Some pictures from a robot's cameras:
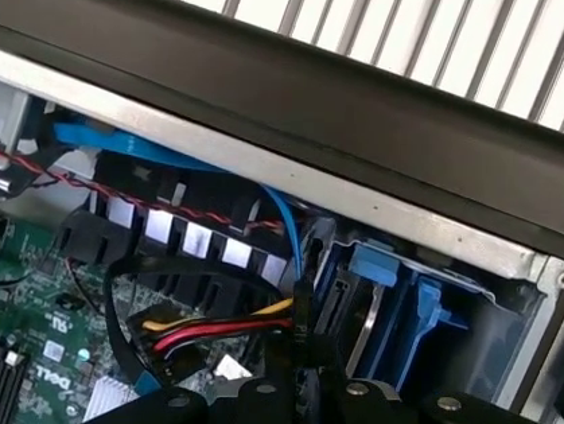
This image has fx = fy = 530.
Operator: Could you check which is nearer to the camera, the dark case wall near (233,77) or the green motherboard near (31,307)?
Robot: The dark case wall
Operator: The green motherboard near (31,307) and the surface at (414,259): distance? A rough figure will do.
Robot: 28cm
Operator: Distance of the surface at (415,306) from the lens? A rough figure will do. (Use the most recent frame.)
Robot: 21cm
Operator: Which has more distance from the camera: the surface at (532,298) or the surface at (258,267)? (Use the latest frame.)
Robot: The surface at (258,267)
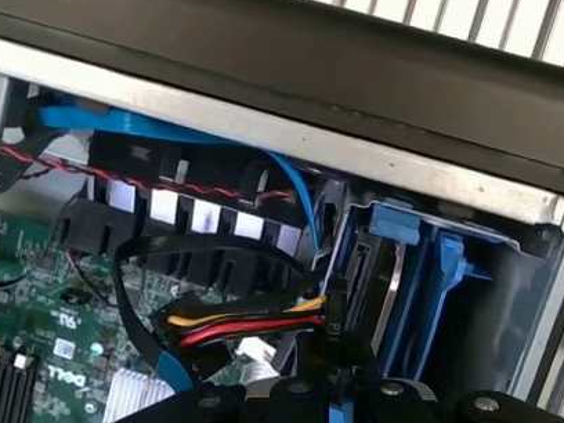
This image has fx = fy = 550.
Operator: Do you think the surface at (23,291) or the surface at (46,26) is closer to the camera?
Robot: The surface at (46,26)
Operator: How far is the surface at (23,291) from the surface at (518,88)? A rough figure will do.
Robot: 32cm
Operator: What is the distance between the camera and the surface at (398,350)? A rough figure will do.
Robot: 23cm
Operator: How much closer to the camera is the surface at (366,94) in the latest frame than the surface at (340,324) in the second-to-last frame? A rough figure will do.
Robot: 3cm
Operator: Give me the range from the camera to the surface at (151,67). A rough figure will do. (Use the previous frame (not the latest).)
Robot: 17cm
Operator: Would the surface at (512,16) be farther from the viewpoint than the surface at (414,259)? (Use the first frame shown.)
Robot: Yes
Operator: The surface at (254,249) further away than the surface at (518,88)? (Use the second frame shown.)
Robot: Yes
